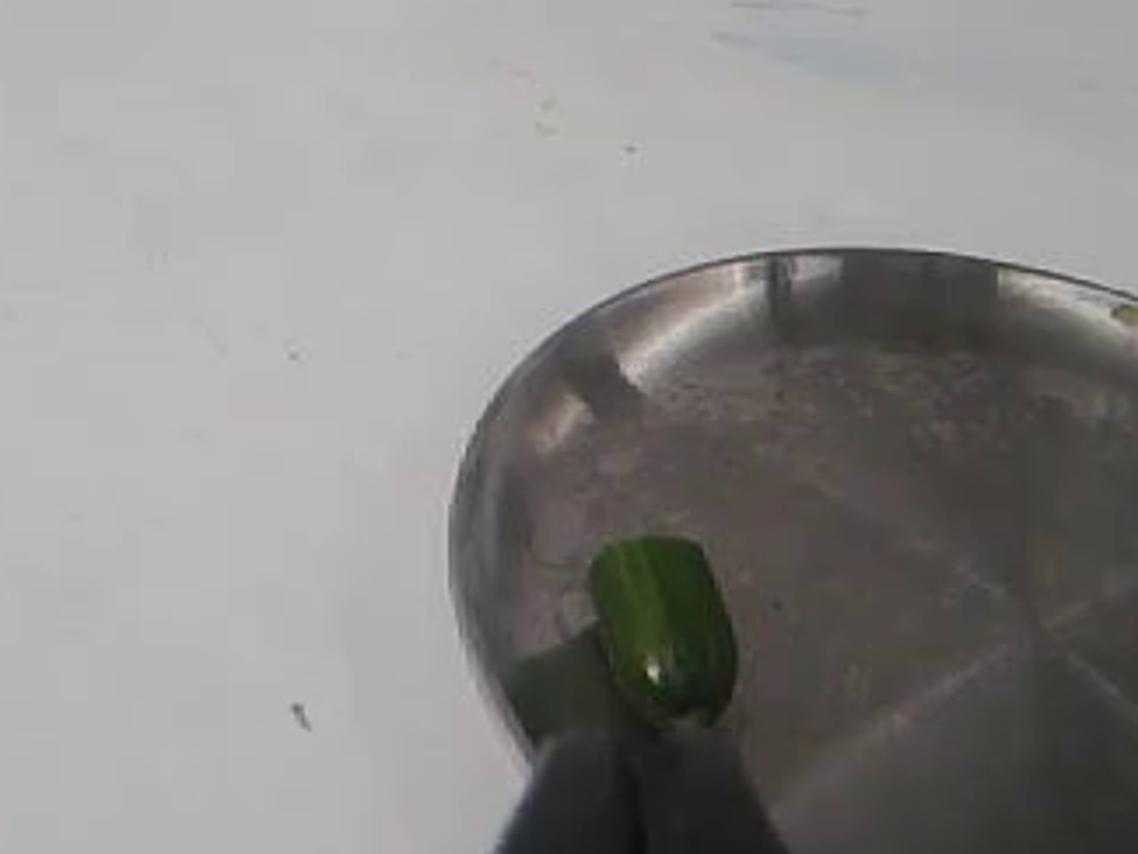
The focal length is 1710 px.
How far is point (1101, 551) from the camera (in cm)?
40.1
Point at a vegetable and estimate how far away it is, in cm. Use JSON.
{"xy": [663, 617], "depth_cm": 33.0}
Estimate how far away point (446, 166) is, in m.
0.50
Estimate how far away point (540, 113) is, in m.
0.54
